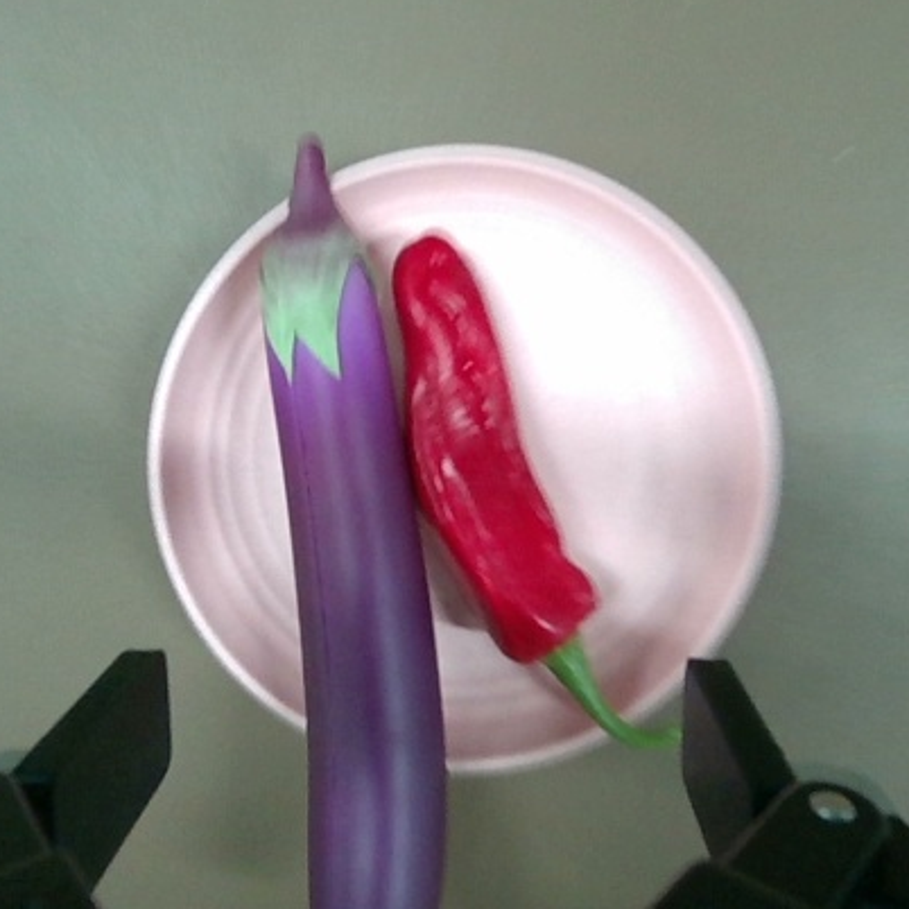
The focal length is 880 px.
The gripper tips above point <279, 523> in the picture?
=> No.
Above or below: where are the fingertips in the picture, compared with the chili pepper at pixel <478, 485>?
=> Below.
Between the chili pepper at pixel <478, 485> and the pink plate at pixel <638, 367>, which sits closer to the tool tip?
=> The chili pepper.
